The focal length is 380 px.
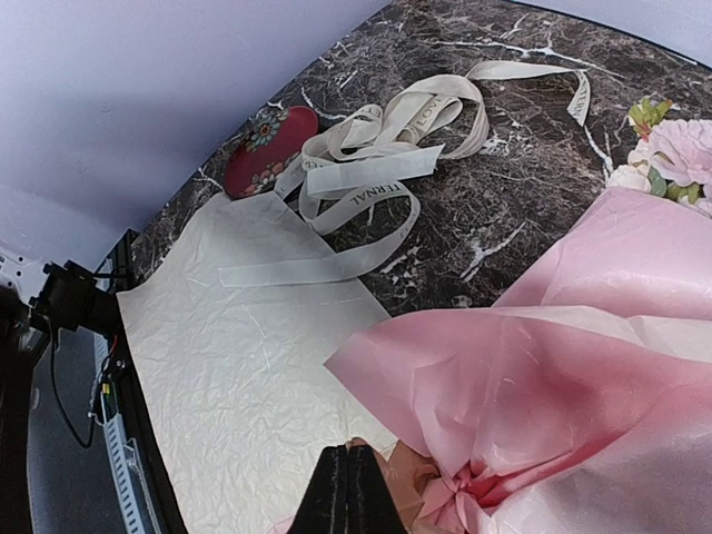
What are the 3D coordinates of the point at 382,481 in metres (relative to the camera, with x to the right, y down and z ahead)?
(0.008, 0.046, 0.073)

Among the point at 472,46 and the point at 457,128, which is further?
the point at 472,46

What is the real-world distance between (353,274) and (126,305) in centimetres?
37.6

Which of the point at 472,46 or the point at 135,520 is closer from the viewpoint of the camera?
the point at 135,520

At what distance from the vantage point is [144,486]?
0.347 metres

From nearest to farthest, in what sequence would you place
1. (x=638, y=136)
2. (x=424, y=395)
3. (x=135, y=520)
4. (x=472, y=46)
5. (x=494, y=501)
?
(x=494, y=501) < (x=424, y=395) < (x=638, y=136) < (x=135, y=520) < (x=472, y=46)

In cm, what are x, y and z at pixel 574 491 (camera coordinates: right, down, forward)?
(9.1, 8.9, 11.4)

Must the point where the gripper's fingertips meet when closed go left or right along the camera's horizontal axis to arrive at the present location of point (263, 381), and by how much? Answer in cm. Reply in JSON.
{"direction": "left", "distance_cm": 7.7}

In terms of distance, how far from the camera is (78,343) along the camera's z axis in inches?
22.53

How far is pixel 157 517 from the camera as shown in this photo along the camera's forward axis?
0.320 m

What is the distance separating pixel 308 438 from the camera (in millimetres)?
286

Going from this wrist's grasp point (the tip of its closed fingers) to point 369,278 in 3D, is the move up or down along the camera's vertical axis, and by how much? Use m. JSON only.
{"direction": "up", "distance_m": 0.043}

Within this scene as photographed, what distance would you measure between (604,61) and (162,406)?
0.624 m

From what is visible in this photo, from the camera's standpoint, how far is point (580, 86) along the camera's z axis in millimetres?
304

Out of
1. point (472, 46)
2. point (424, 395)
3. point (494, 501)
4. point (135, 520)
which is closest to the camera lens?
point (494, 501)

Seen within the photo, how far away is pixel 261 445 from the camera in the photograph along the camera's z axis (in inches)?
11.92

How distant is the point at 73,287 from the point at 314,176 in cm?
34.8

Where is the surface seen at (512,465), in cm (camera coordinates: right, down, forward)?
(8.3, 9.9, 16.1)

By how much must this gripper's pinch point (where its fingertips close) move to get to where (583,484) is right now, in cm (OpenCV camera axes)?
(9.2, 3.3, 1.9)

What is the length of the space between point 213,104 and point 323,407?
53.2 cm

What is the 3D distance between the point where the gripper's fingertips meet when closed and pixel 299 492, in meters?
0.218

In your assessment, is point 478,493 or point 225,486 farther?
point 225,486

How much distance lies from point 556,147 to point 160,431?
499 mm

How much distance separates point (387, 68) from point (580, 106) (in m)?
0.269

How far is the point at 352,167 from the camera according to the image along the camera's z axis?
0.357 m

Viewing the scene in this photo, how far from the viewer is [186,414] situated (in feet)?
1.186

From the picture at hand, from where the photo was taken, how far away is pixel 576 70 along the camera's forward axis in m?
0.303
